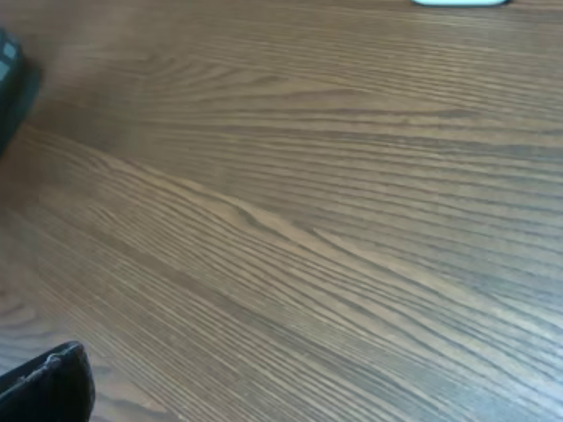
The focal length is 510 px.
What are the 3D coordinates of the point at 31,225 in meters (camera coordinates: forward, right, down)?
(0.555, -0.257, 0.014)

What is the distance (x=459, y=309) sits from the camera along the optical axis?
30.6 cm

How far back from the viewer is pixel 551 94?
1.072 feet

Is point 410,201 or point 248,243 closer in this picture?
point 410,201

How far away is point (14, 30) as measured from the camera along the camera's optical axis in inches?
30.09

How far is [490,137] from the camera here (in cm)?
33.8

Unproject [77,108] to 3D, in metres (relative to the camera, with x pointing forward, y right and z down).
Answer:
(0.603, -0.233, -0.119)

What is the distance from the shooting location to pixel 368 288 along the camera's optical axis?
34.2 centimetres

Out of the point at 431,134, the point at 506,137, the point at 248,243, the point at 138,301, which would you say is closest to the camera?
the point at 506,137

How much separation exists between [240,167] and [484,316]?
23.6 cm

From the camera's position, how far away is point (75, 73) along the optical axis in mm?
636

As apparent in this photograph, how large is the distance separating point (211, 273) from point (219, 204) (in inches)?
2.37

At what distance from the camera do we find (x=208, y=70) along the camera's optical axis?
0.52 m

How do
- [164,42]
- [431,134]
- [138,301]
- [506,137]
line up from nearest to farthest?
1. [506,137]
2. [431,134]
3. [138,301]
4. [164,42]

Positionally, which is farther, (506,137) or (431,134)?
(431,134)

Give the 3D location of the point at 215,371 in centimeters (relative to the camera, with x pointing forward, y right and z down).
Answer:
(37.8, -4.6, 11.6)

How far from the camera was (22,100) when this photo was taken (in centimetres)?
64.6

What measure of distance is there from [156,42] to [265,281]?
1.106 feet

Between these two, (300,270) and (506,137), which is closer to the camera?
(506,137)

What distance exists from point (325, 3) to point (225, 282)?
0.902 ft

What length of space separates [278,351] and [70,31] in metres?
0.54

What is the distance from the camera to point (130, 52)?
1.958 feet

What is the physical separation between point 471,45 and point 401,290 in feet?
0.65
